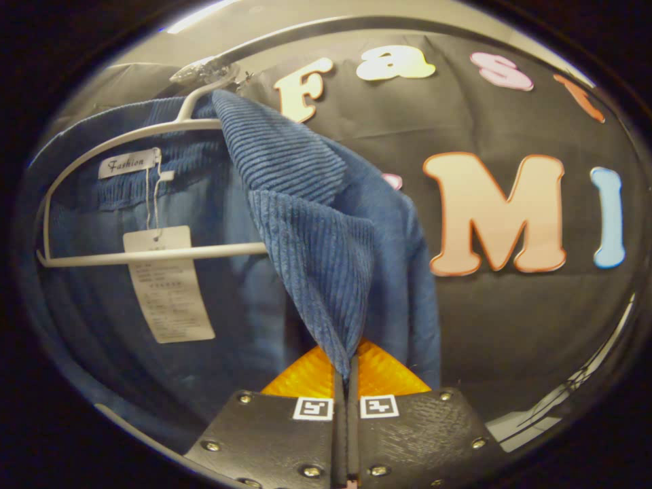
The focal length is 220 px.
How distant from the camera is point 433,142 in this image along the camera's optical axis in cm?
41.5

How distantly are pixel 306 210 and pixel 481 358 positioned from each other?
0.576m

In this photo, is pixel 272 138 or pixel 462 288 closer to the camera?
pixel 272 138

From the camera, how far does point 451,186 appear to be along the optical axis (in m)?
0.400

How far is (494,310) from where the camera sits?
14.14 inches

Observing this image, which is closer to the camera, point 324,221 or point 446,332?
point 324,221

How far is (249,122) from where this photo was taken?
0.102 meters

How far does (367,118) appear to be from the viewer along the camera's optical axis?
0.506 m

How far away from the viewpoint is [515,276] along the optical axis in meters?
0.336

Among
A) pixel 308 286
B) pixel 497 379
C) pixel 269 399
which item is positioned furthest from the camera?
pixel 497 379

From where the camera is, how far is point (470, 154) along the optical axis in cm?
36.6

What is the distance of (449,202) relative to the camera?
16.11 inches

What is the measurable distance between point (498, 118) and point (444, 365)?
72.9 cm

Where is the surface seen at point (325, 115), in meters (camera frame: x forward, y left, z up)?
(0.576, 0.011, 0.463)

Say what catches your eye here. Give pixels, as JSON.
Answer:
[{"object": "paper tag", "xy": [168, 285]}, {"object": "white hanger", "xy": [131, 255]}]

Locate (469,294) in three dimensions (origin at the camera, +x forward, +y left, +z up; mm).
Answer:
(394, -317, -125)

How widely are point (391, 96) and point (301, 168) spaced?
57.5 centimetres

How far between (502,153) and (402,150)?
0.830 ft
